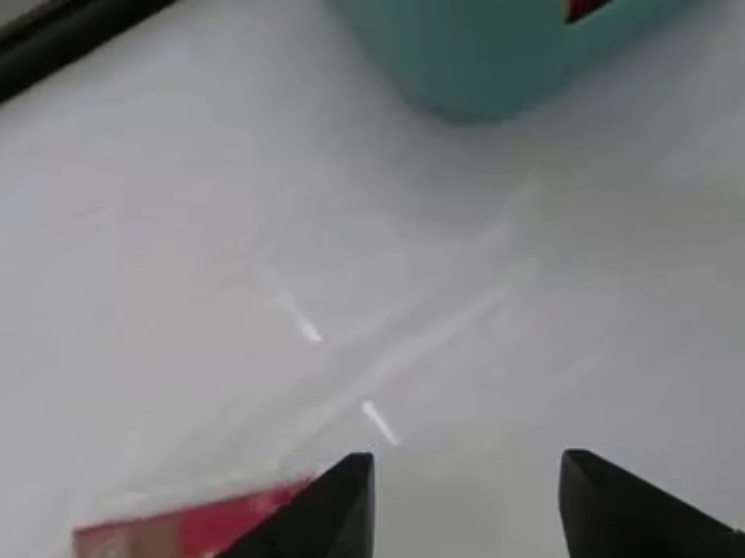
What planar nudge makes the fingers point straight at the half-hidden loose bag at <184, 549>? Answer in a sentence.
The lateral and vertical move bringing the gripper in line with the half-hidden loose bag at <184, 549> is 4.1 inches to the left and 4.0 inches down.

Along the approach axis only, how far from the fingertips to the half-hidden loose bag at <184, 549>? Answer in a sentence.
The along-axis distance from the fingertips to the half-hidden loose bag at <184, 549> works out to 4.7 inches.

